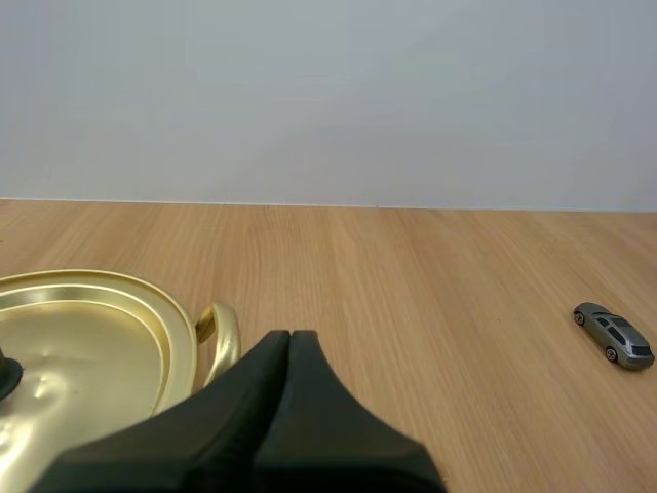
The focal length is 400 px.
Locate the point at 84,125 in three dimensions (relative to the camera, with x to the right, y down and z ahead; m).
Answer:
(-0.260, -0.124, 0.409)

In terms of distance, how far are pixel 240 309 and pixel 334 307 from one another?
7.7cm

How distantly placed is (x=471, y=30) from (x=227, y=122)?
0.265m

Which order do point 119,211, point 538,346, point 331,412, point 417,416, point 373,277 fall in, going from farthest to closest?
point 119,211 > point 373,277 > point 538,346 > point 417,416 > point 331,412

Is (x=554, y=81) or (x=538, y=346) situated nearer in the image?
(x=538, y=346)

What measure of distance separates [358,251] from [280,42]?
0.712ft

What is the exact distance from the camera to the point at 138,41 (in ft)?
1.209

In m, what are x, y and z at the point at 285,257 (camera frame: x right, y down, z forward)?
(-0.049, 0.011, 0.393)

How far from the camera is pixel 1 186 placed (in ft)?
1.440

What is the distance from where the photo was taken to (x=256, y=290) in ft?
1.143

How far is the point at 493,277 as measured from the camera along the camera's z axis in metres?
0.390

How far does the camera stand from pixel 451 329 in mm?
324

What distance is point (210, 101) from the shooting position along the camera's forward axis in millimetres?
407

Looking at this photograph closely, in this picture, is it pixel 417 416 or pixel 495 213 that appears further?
pixel 495 213

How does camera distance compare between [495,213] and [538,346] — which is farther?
[495,213]

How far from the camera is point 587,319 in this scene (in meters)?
0.328

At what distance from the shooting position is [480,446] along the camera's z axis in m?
0.240

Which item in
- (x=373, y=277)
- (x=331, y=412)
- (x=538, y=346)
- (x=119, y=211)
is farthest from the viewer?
(x=119, y=211)

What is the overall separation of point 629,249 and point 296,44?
433 mm

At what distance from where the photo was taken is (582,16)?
39.5 centimetres

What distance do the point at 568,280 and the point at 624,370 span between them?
0.112 m

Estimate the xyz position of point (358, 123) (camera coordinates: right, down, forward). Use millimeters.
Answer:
(25, -133, 436)

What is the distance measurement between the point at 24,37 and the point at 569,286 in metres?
0.559
